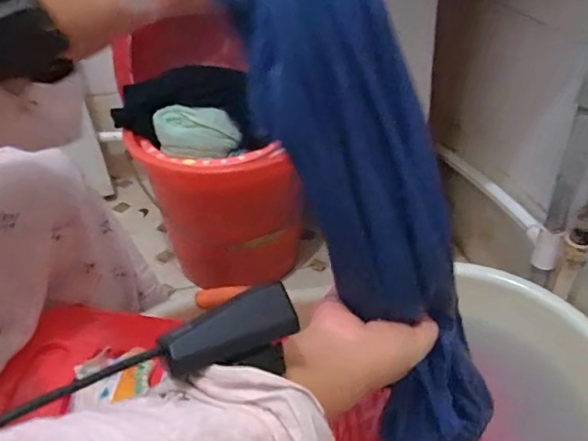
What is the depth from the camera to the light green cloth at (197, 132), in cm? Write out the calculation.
Edge pixels: (154, 129), (242, 136)
Physical size parallel to the image plane: about 13.2 cm
Size in pixels = sqrt((242 - 154)^2 + (136 - 129)^2) = 88 px
Focal length: about 480 px
Depth = focal length * physical size / size in pixels = 480 * 13.2 / 88 = 72.0 cm
